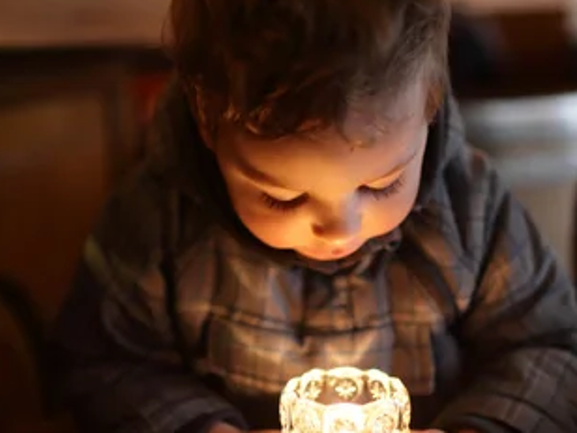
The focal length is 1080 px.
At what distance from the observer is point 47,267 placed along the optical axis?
142cm

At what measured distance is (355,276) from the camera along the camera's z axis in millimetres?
756

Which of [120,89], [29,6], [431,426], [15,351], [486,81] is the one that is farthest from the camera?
[486,81]

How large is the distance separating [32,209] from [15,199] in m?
0.07

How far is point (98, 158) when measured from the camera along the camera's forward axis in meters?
1.62

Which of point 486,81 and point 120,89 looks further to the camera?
point 486,81

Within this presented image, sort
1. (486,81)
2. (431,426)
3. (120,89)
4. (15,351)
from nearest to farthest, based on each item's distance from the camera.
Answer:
(431,426)
(15,351)
(120,89)
(486,81)

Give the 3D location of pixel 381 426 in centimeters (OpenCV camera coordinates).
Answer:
(6, 13, 65)

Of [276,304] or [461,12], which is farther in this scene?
[461,12]

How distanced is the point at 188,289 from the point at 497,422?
0.75 feet

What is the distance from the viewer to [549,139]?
214 centimetres

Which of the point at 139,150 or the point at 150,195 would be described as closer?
the point at 150,195

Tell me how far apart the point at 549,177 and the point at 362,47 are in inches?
66.0

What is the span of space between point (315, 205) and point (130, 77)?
1171mm

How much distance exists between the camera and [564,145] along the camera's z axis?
2.15m

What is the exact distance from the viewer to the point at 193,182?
0.74m

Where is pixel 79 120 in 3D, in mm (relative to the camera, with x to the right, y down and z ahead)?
(-299, -137, 1542)

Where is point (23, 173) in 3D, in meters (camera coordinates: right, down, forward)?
(-0.32, -0.05, 1.30)

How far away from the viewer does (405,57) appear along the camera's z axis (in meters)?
0.62

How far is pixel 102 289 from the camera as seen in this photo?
77 cm

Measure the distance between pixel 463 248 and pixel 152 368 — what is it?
237 mm

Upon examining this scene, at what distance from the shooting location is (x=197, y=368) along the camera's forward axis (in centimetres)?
78

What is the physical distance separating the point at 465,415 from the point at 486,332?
8cm
